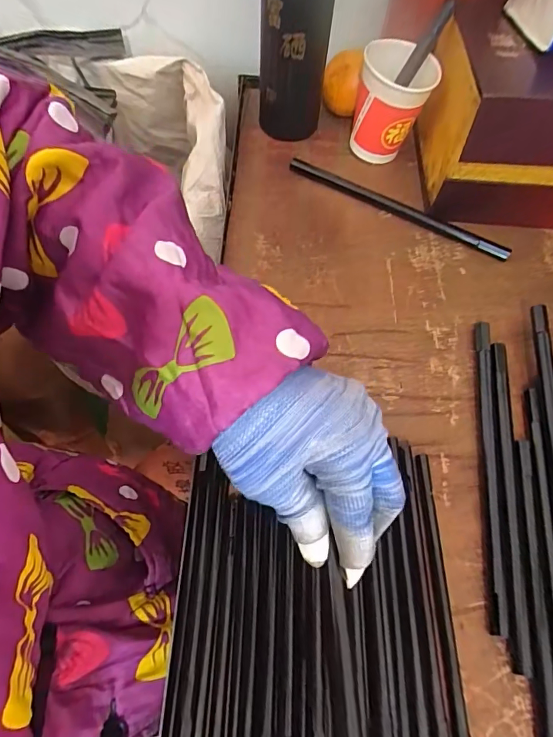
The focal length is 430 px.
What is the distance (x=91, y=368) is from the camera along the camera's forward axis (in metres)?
0.242

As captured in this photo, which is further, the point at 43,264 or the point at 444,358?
the point at 444,358

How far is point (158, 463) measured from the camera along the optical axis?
2.128 ft

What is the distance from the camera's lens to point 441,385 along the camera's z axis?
1.142 ft

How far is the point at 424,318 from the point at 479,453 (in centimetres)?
12.3

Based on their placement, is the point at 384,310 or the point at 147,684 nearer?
the point at 147,684

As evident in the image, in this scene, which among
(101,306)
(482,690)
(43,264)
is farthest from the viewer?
(482,690)

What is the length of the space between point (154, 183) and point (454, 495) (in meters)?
0.280

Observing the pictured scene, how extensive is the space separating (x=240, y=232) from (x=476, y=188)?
22.0 cm

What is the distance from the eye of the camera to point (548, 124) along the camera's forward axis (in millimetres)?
328

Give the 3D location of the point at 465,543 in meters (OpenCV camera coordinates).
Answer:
(0.129, 0.119, 0.294)

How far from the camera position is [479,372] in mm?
351

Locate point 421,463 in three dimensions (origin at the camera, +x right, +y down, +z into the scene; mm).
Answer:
(106, 70, 315)

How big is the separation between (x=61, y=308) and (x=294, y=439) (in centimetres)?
13.8

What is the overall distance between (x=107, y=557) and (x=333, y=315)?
0.263 meters

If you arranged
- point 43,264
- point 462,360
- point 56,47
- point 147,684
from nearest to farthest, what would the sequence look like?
point 43,264 → point 147,684 → point 462,360 → point 56,47

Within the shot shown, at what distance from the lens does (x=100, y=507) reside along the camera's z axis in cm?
33.3

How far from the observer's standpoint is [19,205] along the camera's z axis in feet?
0.678

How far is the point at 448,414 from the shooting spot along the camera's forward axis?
0.338m

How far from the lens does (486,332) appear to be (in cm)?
36.3

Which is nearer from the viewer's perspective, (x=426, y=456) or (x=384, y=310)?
(x=426, y=456)

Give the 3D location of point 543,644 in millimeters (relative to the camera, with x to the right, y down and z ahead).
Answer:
(163, 169, 264)

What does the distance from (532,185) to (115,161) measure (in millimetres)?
364
